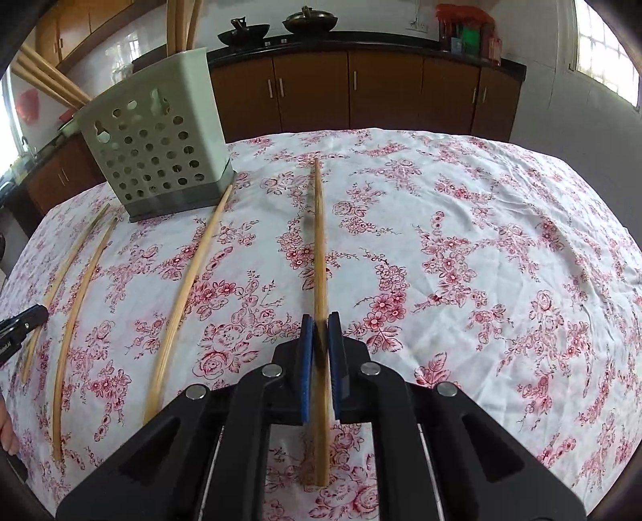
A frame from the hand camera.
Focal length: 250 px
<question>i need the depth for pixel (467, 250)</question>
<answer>15.6 centimetres.</answer>
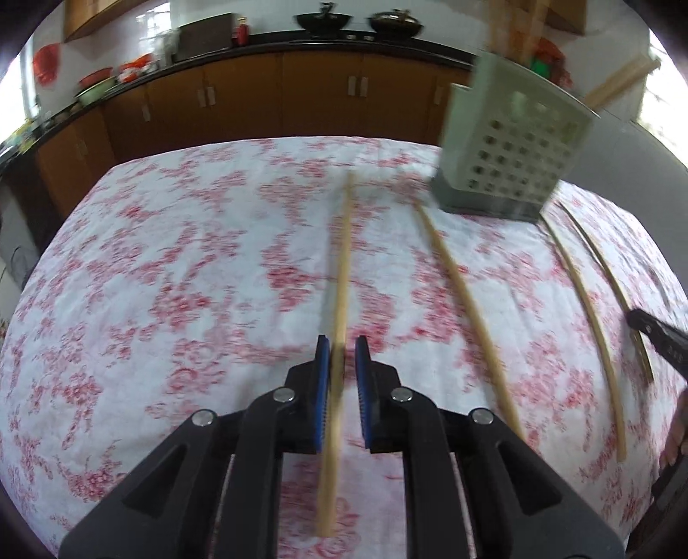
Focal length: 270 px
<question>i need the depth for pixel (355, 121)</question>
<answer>114.9 centimetres.</answer>
